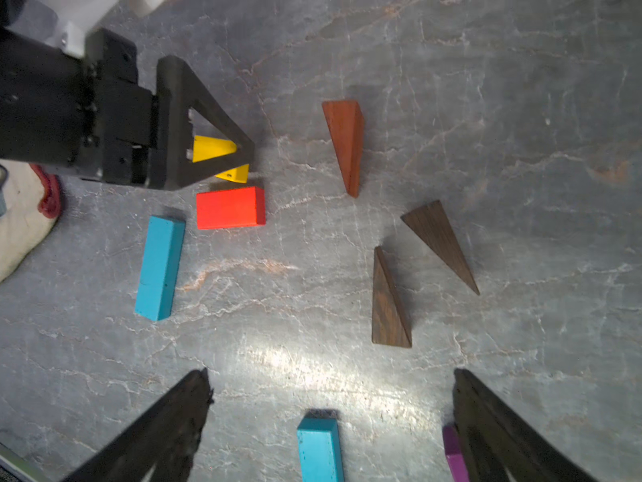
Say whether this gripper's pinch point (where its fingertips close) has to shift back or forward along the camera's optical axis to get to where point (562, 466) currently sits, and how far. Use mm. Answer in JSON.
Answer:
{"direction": "back", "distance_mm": 38}

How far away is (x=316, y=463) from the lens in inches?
8.20

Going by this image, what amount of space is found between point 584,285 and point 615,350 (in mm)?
39

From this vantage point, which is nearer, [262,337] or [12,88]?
[12,88]

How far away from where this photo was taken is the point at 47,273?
1.058ft

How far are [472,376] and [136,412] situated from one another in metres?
0.331

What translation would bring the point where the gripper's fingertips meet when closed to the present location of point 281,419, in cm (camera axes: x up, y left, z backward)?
(-9.3, 3.6, -13.7)

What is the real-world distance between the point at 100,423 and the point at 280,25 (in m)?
0.418

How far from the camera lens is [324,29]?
22.0 cm

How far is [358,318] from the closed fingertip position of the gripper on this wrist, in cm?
12.1

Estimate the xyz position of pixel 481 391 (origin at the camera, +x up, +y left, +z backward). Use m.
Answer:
(-0.042, -0.048, -0.081)

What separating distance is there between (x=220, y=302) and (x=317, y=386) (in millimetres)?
110

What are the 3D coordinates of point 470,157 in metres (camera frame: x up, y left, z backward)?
(0.055, -0.106, -0.189)

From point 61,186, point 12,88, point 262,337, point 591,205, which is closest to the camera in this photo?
point 12,88

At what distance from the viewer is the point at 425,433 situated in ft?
0.654

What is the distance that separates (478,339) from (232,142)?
22.7 cm

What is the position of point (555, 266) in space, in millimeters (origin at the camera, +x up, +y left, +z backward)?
(-15, -153, -174)

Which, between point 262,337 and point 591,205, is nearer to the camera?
point 591,205

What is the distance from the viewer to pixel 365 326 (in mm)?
212

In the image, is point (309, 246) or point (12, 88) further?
point (309, 246)

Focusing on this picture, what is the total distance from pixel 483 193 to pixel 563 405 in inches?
5.42

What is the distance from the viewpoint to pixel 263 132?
23.7cm

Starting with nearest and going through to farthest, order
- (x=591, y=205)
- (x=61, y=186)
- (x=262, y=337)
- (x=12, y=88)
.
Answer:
1. (x=12, y=88)
2. (x=591, y=205)
3. (x=262, y=337)
4. (x=61, y=186)

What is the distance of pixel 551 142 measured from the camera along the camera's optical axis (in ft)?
0.572

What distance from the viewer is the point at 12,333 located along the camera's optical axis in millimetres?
343

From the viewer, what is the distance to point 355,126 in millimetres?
186

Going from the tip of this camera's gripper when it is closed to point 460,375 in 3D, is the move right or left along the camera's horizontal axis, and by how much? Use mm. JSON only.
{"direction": "right", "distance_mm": 45}
